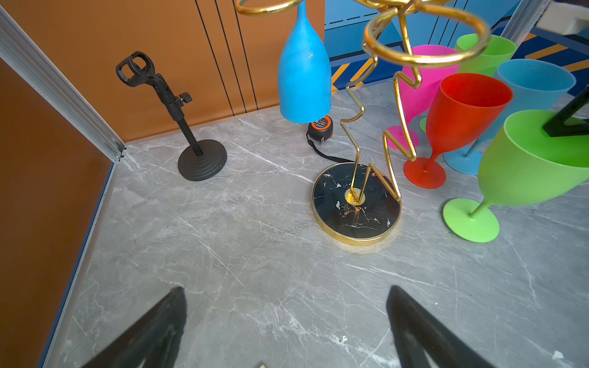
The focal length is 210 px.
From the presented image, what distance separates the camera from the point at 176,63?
1.582 ft

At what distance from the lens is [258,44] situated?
49.7 centimetres

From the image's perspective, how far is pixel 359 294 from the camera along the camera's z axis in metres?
0.301

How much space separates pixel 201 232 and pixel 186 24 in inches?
15.99

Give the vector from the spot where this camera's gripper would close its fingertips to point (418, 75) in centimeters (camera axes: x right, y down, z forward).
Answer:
(10.7, -13.2, 7.5)

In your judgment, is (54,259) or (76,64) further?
(76,64)

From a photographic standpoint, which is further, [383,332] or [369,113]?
[369,113]

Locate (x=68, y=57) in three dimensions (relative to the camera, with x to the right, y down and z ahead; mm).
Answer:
(-457, -240, 427)

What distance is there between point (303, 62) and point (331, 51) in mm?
356

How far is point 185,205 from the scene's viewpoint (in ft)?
1.379

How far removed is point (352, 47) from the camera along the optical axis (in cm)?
55.7

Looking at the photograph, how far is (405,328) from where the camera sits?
0.085 metres

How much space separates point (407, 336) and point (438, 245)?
31.4cm

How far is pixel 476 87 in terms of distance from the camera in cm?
30.9

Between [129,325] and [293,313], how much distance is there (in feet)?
0.800

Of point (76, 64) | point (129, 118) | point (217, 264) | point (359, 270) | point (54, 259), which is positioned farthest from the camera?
point (129, 118)

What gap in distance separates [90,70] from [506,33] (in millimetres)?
1128

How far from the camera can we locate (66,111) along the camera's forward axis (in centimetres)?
46.4

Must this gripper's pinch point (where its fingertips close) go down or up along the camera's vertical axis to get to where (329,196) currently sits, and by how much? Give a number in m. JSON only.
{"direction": "up", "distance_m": 0.023}

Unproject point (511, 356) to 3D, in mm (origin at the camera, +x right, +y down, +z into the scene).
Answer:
(269, 199, 249)

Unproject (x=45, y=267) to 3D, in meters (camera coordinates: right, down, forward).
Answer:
(-0.421, 0.142, 0.356)

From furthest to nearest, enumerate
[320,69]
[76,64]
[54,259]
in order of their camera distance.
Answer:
[76,64] → [54,259] → [320,69]

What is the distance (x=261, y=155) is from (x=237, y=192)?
4.12 inches

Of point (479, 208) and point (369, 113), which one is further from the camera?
point (369, 113)

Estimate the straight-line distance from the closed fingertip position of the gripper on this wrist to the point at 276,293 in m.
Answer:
0.244

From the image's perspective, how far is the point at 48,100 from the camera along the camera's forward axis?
0.436 meters

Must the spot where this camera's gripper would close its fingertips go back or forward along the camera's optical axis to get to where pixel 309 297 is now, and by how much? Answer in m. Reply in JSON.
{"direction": "forward", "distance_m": 0.211}
